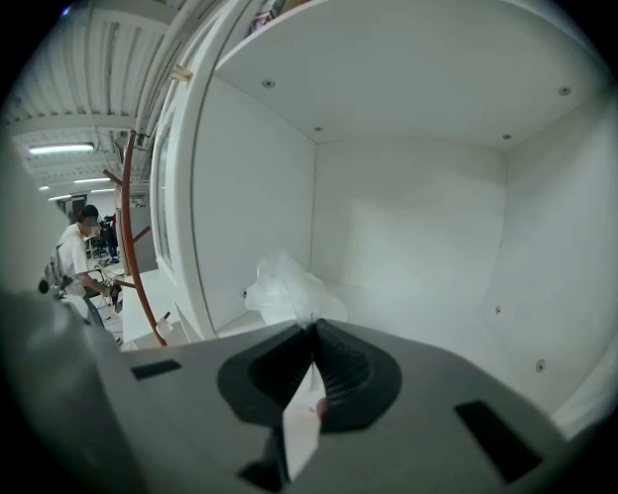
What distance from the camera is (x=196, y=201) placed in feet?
0.407

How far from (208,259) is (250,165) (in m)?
0.123

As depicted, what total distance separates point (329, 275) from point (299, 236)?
0.111 metres

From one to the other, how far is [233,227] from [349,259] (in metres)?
0.221

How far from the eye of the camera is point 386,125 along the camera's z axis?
17.5 centimetres

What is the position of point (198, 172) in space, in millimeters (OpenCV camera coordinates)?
(-108, -72, 118)

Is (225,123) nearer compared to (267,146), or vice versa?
(225,123)

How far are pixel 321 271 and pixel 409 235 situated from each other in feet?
0.645

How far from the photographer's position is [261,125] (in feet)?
0.526

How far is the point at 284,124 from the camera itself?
19.3cm

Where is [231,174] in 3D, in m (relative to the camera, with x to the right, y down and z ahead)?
(-0.088, -0.082, 0.149)

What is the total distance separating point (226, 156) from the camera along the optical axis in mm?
138

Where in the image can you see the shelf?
(427, 326)

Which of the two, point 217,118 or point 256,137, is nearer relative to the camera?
point 217,118

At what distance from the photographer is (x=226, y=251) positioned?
0.542ft

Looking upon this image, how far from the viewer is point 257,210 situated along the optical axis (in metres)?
0.195

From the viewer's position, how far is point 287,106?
0.162 meters

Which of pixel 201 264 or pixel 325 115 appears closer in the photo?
pixel 201 264
